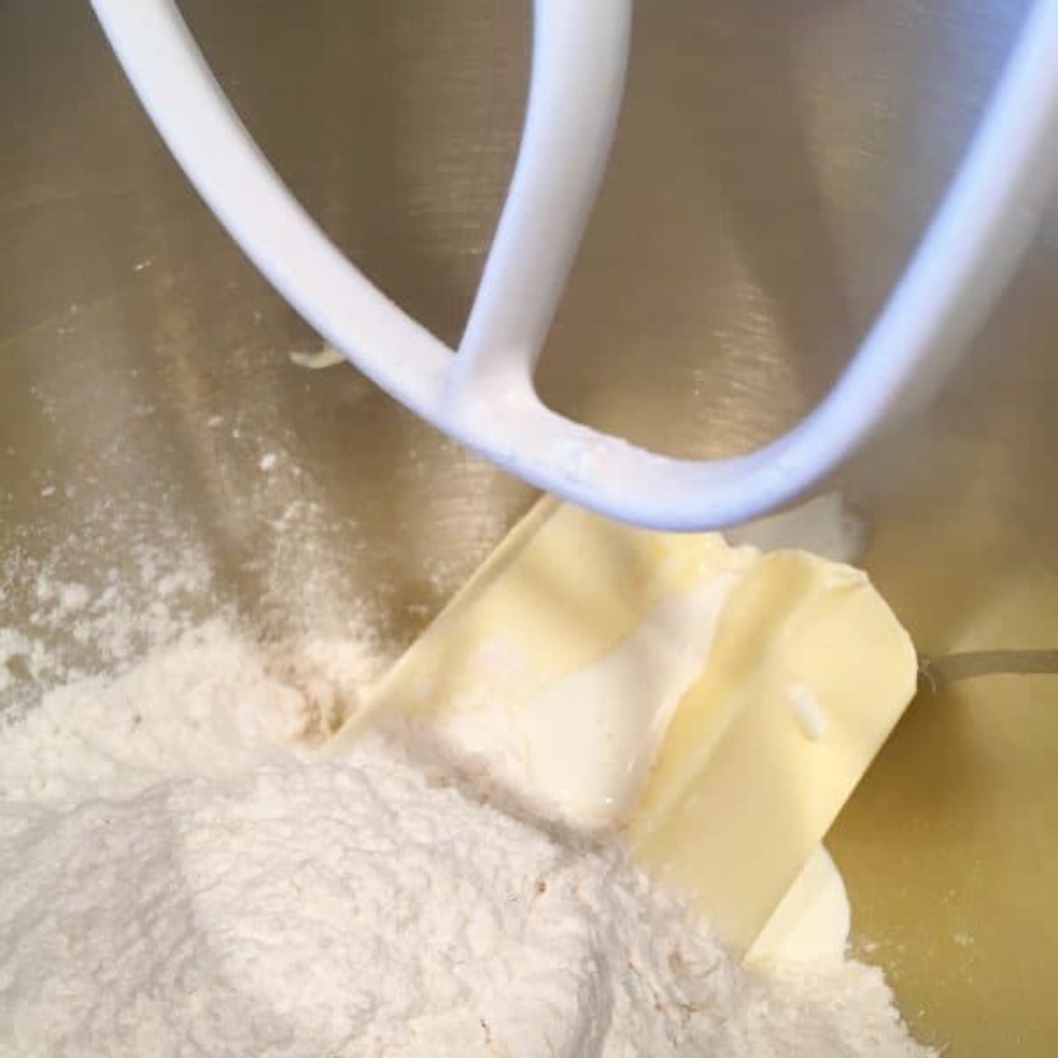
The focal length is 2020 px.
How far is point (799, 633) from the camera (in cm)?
30.4
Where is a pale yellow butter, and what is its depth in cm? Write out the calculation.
Position in the image: (670, 695)
Edges: (438, 621), (866, 759)
Span in pixels = √((866 − 438)² + (759 − 621)²) = 450 px
True span ≈ 6.8 cm
Distance = focal length × true span ÷ span in pixels = 2020 × 6.8 ÷ 450 = 30.5 cm
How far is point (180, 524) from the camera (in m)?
0.316
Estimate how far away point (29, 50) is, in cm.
28.1
